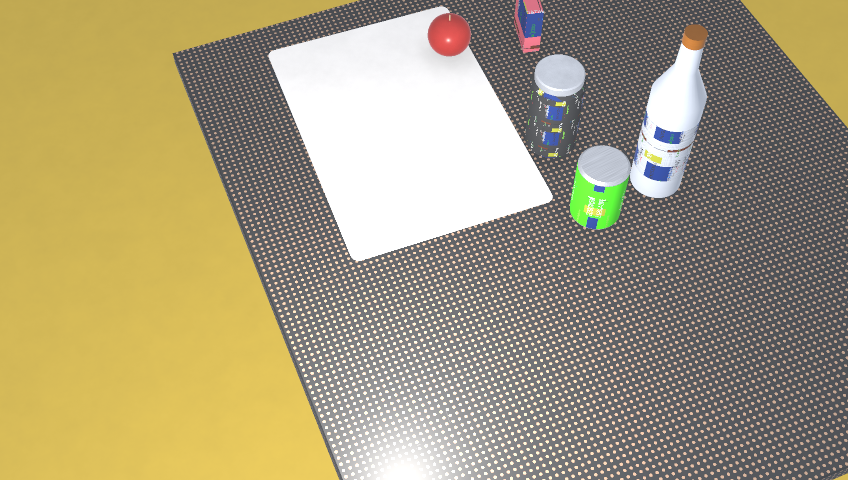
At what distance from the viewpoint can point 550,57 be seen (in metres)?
1.585

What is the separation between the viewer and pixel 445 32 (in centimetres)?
174.6

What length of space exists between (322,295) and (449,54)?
0.483 metres

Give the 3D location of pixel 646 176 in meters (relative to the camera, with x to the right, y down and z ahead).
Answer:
(0.326, -0.093, 1.601)

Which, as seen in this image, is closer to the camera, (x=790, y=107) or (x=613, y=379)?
(x=613, y=379)

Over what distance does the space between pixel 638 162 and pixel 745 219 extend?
7.06 inches

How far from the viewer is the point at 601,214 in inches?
61.48

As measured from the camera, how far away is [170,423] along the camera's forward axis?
211.1 cm

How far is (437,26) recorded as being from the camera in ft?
5.750

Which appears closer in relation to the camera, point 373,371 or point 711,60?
point 373,371

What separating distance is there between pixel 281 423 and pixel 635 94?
0.923 m

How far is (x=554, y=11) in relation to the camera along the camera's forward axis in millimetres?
1859

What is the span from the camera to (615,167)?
1.522 metres

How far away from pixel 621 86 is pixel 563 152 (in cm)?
18.4

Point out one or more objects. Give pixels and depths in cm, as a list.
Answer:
- bottle (671, 120): 149.1 cm
- can (599, 186): 151.0 cm

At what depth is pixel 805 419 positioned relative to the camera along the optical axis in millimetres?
1423

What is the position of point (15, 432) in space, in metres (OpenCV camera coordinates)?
(-0.784, 0.370, 2.100)
